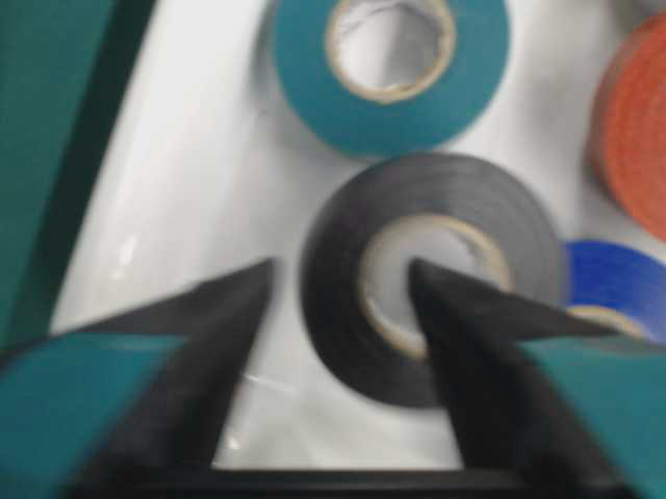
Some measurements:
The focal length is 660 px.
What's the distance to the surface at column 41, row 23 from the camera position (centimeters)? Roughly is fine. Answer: 23 centimeters
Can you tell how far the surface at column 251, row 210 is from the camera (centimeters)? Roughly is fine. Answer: 22 centimeters
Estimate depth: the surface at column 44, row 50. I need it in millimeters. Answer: 225 millimeters
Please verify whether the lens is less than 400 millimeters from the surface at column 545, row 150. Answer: yep
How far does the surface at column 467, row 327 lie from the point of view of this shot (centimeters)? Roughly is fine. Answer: 11 centimeters
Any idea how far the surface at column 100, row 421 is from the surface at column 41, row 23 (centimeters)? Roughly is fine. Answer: 18 centimeters
